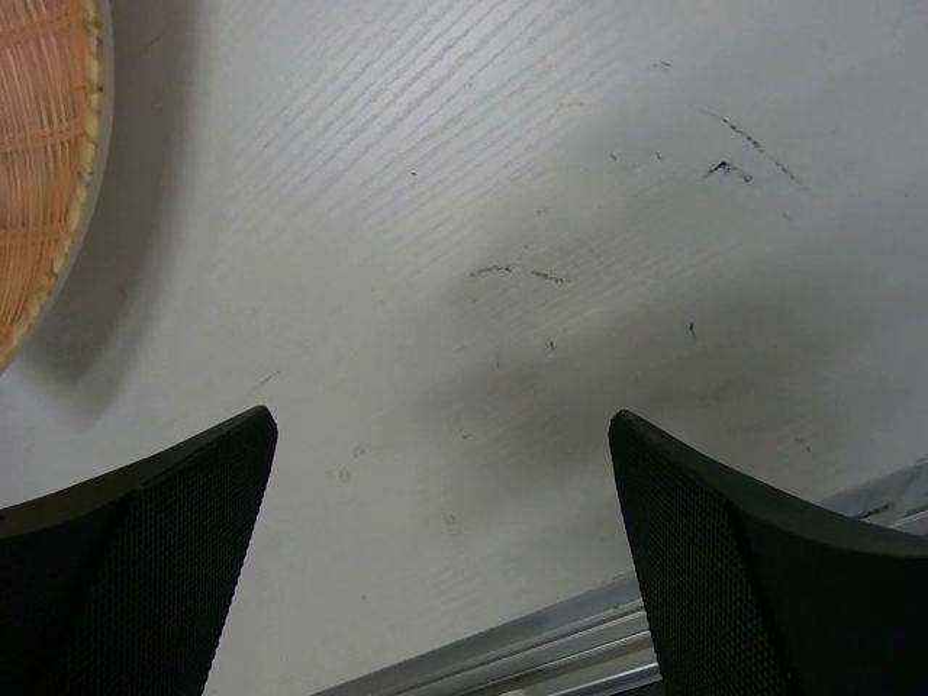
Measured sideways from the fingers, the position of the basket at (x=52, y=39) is 5.8 inches to the left.
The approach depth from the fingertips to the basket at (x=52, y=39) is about 5.5 inches.
